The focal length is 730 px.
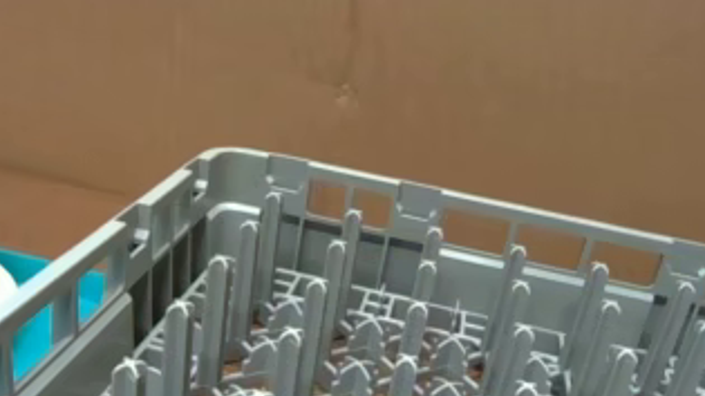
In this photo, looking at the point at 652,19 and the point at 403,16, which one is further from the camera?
the point at 403,16

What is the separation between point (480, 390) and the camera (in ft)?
1.40

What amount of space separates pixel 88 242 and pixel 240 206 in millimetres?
177

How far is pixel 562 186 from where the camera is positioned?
1.861 feet

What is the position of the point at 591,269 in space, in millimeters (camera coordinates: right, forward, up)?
(158, 476, -48)

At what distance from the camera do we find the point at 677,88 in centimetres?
53.0

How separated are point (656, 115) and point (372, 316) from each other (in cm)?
25.7

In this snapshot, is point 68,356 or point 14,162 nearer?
point 68,356

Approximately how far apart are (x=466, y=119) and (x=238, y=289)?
23.5 centimetres

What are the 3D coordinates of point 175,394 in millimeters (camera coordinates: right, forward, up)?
(-85, 343, -95)

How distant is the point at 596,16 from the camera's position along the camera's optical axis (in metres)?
0.53

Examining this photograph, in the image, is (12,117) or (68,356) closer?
(68,356)

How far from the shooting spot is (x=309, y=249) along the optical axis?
0.52 meters

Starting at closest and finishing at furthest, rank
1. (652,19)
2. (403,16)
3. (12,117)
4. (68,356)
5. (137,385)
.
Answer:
(137,385) → (68,356) → (652,19) → (403,16) → (12,117)

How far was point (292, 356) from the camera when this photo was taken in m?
0.31

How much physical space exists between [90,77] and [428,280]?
13.91 inches

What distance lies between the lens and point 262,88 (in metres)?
0.61

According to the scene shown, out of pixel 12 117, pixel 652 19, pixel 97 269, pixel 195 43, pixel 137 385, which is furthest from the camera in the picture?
pixel 12 117

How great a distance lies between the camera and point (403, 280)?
51.2cm

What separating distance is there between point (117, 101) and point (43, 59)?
76 mm

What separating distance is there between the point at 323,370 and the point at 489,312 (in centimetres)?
13.7

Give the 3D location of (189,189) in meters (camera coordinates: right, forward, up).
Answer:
(-0.102, 0.457, 0.005)

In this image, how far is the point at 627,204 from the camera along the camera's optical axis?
1.832 feet
